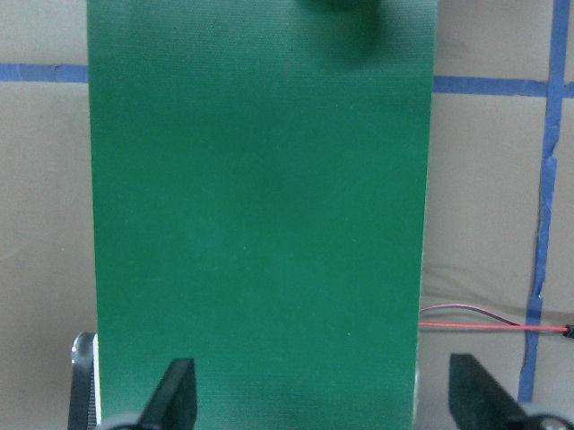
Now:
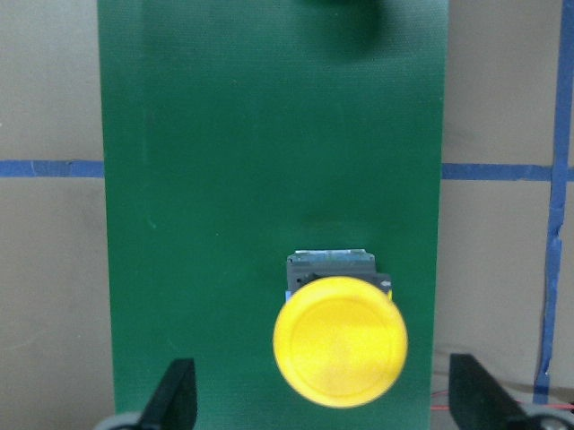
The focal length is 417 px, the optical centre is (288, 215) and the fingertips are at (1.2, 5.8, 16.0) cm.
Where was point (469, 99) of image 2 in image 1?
[466, 11]
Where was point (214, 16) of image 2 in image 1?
out of view
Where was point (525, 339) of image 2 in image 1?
[518, 260]
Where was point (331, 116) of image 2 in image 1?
out of view
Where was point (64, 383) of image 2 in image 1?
[46, 297]
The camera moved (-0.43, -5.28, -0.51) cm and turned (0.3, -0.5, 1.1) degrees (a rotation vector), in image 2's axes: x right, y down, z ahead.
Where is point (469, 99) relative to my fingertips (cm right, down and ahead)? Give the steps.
Same point in image 1: (466, 11)
Lens distortion: small
Corrected for the turn = (466, 11) rotated by (-0.3, 0.5, -1.1) degrees = (466, 10)
Parallax in y = 10 - 99 = -89 px
Pixels from centre = 10 - 215 = -205 px
Depth = (focal length × move down - pixels from centre × move ahead) / parallax = (417 × (-5.28) - (-205) × (-0.51)) / (-89) = (-2201.76 - 104.55) / (-89) = -2306.31 / (-89) = 25.9 cm
Right of the camera = (x - centre x) × depth / focal length = (469 - 288) × 25.9 / 417 = 11.2 cm
Down from the camera = (y - centre y) × depth / focal length = (99 - 215) × 25.9 / 417 = -7.2 cm
Offset = (right, down, depth) - fingertips = (11.2, -7.2, 25.9) - (1.2, 5.8, 16.0) = (10.0, -13.0, 9.9) cm
Between the fingers? no
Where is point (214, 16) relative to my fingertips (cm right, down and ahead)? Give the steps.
Same point in image 1: out of view, so can't triangulate
Depth ≈ 17.6 cm
Right of the camera = (x - centre x) × depth / focal length = (214 - 288) × 17.6 / 417 = -3.1 cm
Down from the camera = (y - centre y) × depth / focal length = (16 - 215) × 17.6 / 417 = -8.4 cm
Offset = (right, down, depth) - fingertips = (-3.1, -8.4, 17.6) - (1.2, 5.8, 16.0) = (-4.3, -14.2, 1.6) cm
Between the fingers? no
